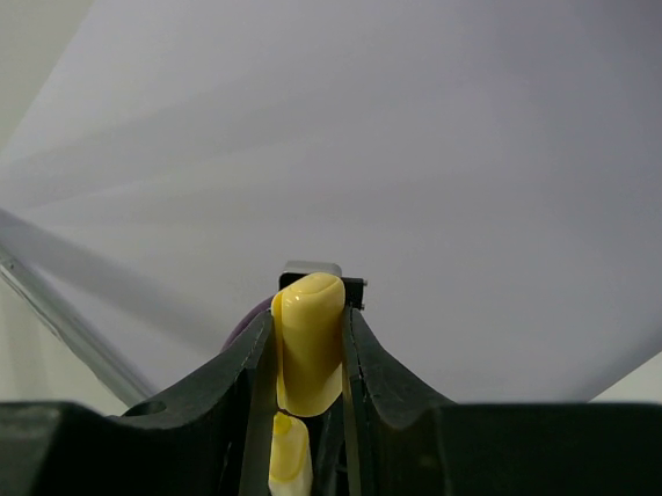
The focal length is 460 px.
Query: Please determine how far apart the spot at 659,65 and the spot at 625,71 are. Measure in cm.
Result: 3.5 cm
Query: In this picture, how far from the camera is the spot at 625,71? Measure in cm.
Result: 55.1 cm
Query: Estimate the distance from the camera to the spot at 300,53. Measure in cm.
Result: 61.9 cm
Query: Roughly how far is the spot at 484,294 from the spot at 300,53 in the actual scene? Measure in cm.
Result: 41.5 cm
Query: Give me the range from the camera to the spot at 405,198. Measure in cm.
Result: 63.4 cm
Query: Which is nearest the camera out of the spot at 484,294 and the spot at 536,11?
Result: the spot at 536,11
